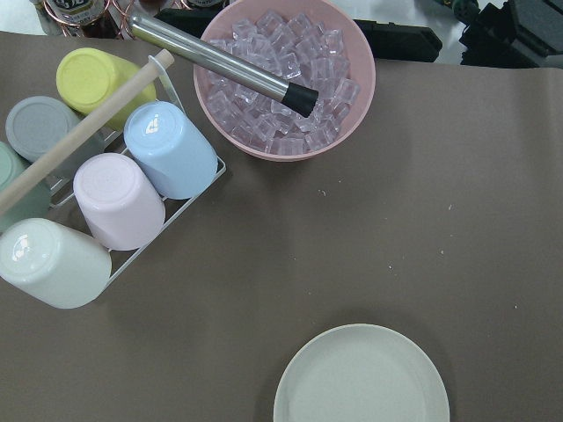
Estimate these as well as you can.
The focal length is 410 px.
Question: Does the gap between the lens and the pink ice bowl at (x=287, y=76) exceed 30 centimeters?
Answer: Yes.

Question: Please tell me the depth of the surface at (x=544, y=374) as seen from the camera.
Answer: About 50.0 centimeters from the camera.

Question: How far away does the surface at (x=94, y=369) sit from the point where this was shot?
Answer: Looks like 46.7 centimeters.

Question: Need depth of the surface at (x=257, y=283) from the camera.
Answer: That's 49.6 centimeters.

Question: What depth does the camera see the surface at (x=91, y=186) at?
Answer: I'd estimate 34.2 centimeters.

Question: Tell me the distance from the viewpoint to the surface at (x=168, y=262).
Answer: Its depth is about 49.3 centimeters.

